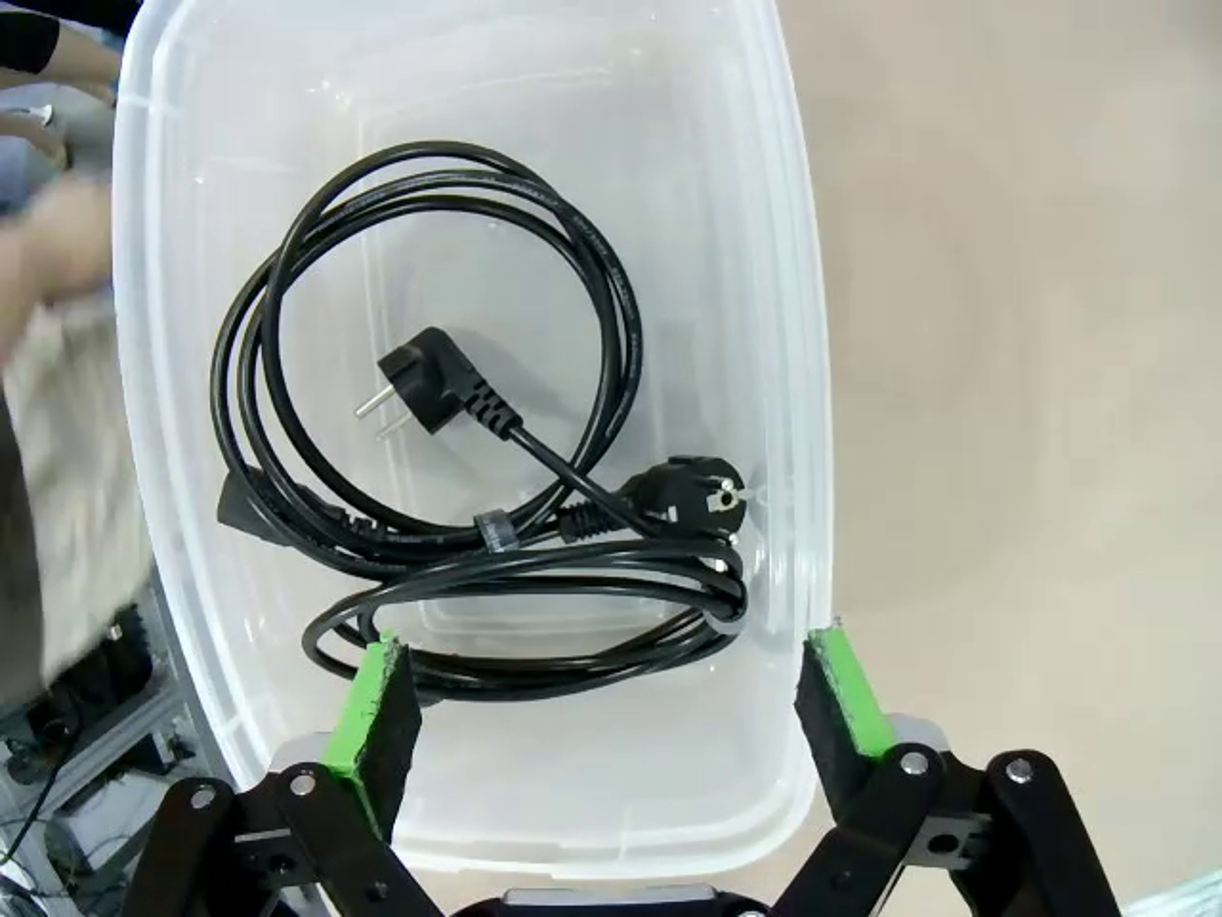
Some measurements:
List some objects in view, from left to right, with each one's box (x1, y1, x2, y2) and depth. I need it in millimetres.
1. clear plastic container: [115, 0, 832, 879]; 256 mm
2. black power cable: [210, 141, 747, 701]; 237 mm

